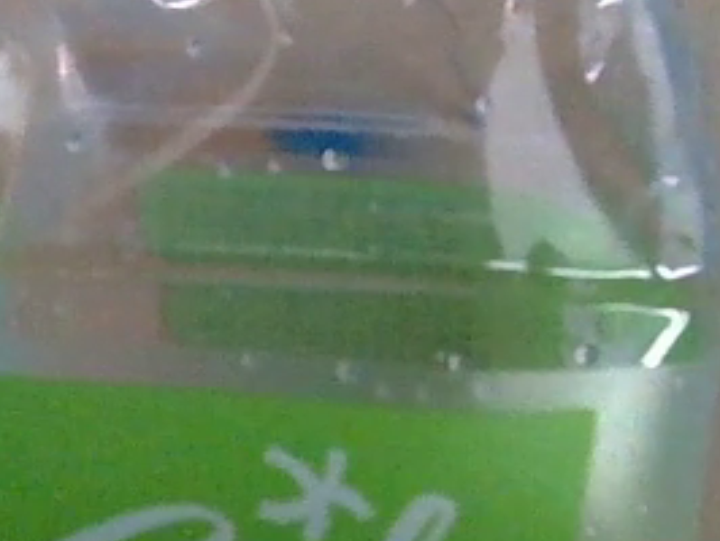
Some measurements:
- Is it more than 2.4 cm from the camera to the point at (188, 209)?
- Yes
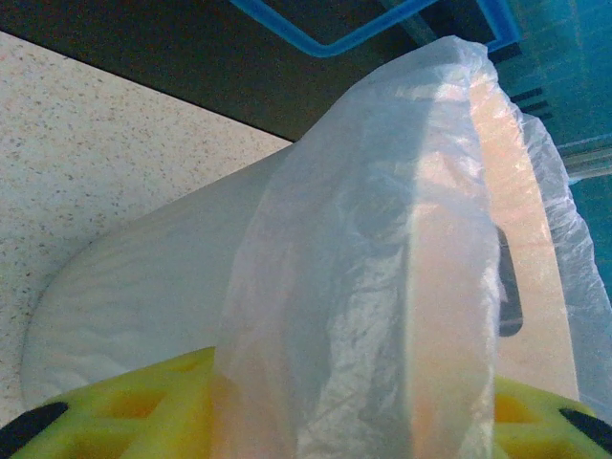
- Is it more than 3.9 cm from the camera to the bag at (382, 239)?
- Yes
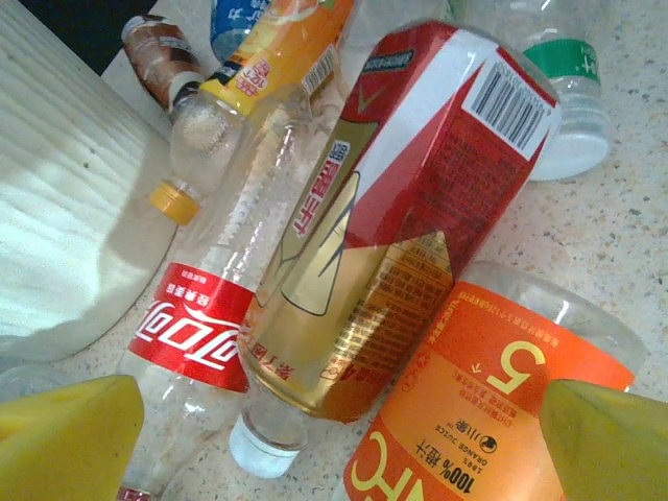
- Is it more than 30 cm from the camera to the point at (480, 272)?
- No
